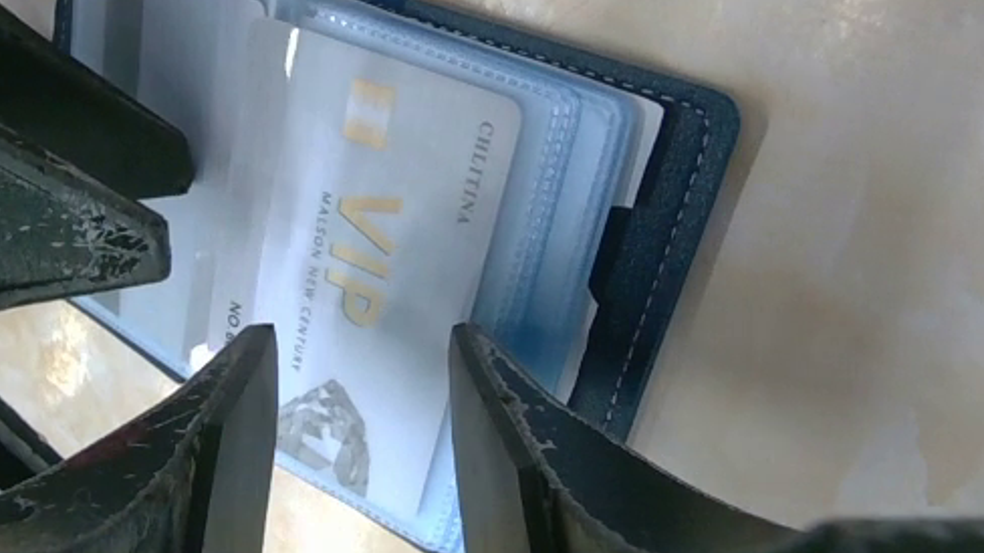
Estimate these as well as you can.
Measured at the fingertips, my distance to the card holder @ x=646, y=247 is 0.049 metres.
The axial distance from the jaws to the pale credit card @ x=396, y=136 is 0.030 metres.
